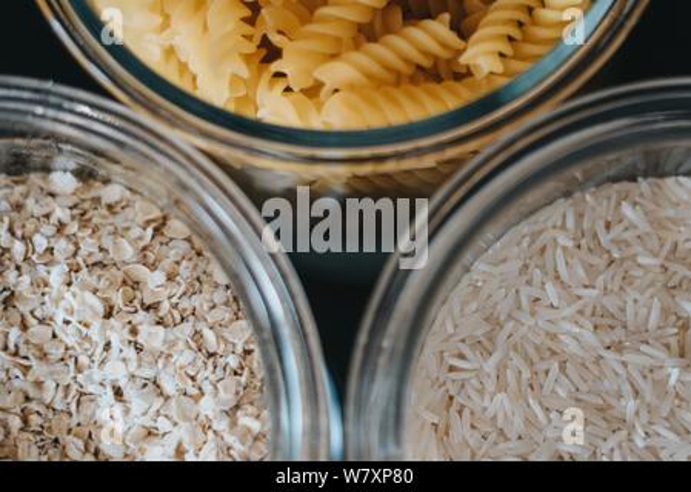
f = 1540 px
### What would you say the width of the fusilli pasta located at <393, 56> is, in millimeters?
10 mm.

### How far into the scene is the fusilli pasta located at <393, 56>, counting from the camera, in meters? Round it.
0.32 m.

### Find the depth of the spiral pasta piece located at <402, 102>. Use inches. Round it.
13 in.

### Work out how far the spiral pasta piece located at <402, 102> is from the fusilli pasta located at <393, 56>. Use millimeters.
11 mm.

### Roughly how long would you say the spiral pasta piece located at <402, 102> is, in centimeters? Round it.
4 cm.

